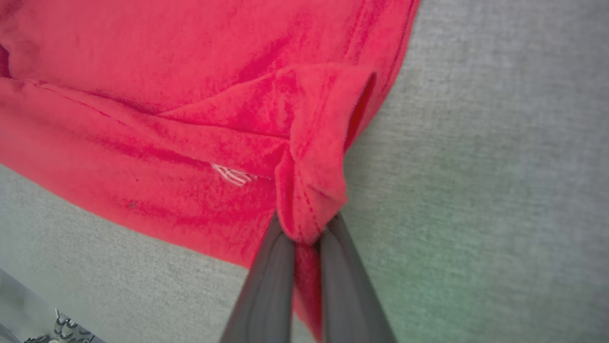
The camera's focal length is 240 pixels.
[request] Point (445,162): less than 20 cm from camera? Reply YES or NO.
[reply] YES
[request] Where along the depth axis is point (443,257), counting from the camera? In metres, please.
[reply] About 0.084 m
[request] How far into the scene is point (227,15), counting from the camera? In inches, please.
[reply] About 4.0 in
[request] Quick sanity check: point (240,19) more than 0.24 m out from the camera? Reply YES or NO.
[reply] NO
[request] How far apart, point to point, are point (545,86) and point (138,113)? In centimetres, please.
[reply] About 16.9 cm
